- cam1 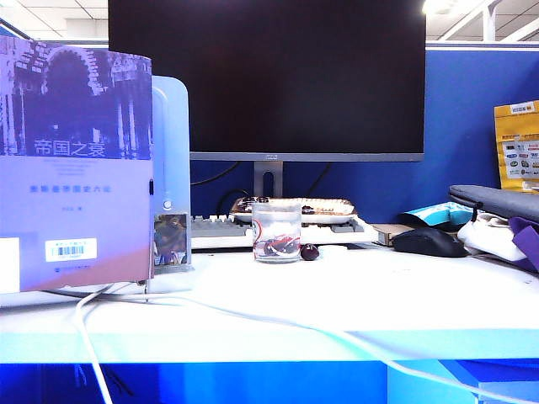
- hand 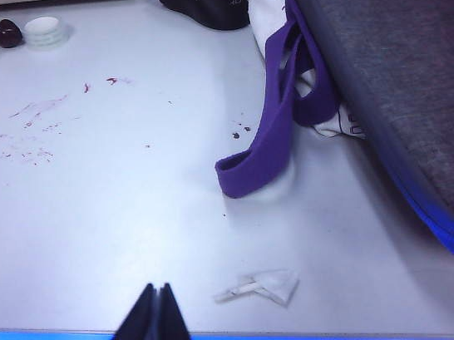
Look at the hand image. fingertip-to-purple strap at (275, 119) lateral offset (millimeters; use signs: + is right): 57
